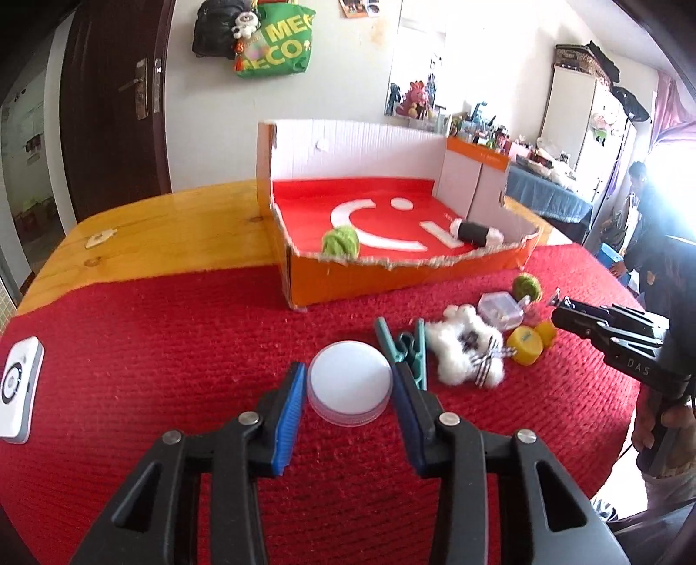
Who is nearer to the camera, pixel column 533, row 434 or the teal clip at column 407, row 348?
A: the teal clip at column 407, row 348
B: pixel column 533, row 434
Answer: B
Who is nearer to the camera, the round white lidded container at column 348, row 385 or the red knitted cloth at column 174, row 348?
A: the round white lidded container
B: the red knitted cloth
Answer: A
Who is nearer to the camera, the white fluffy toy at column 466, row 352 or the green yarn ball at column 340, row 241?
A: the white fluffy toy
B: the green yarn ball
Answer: A
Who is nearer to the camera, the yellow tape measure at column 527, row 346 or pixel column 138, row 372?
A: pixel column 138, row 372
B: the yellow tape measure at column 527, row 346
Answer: A
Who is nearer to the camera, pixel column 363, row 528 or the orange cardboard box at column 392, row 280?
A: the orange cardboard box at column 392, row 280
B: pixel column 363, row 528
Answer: B
